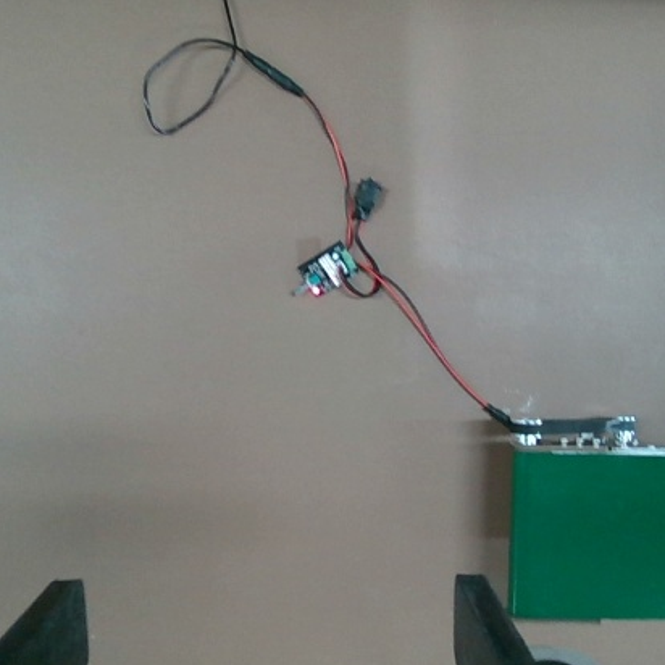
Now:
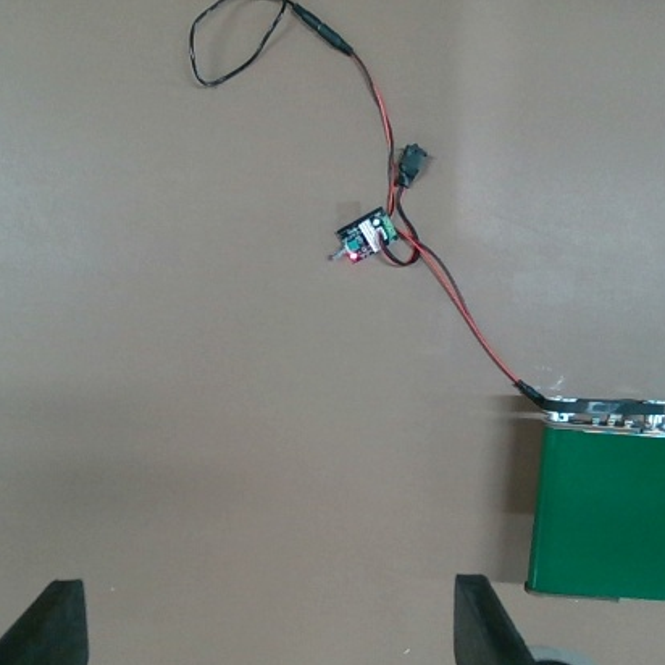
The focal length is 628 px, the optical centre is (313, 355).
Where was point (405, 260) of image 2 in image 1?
[367, 292]
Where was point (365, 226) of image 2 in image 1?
[325, 261]
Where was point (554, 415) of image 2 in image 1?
[522, 438]
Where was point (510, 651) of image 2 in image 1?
on the gripper
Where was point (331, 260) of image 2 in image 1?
[294, 296]
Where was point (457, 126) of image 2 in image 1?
[410, 159]
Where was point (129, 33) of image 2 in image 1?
[86, 87]
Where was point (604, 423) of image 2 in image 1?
[573, 443]
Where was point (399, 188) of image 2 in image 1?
[357, 221]
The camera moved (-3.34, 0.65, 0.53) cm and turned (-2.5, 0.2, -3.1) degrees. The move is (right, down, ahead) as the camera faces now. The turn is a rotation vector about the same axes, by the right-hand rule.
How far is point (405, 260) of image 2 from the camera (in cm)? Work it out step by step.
In image 1: (367, 292)
Lens distortion: small
Without the rotation = (367, 292) rotated by (2.5, -0.2, 3.1) degrees = (369, 267)
Shift in x = 369 − 405 = -36 px
Pixels from centre = 369 − 313 = 56 px
Depth = (focal length × move right − pixels from centre × move ahead) ÷ shift = (628 × (-3.34) − 56 × 0.53) ÷ (-36) = (-2097.52 − 29.68) ÷ (-36) = -2127.2 ÷ (-36) = 59.1 cm
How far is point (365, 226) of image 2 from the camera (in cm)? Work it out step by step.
In image 1: (325, 261)
Lens distortion: small
Without the rotation = (325, 261) rotated by (2.5, -0.2, 3.1) degrees = (329, 234)
Shift in x = 329 − 365 = -36 px
Pixels from centre = 329 − 313 = 16 px
Depth = (focal length × move right − pixels from centre × move ahead) ÷ shift = (628 × (-3.34) − 16 × 0.53) ÷ (-36) = (-2097.52 − 8.48) ÷ (-36) = -2106 ÷ (-36) = 58.5 cm
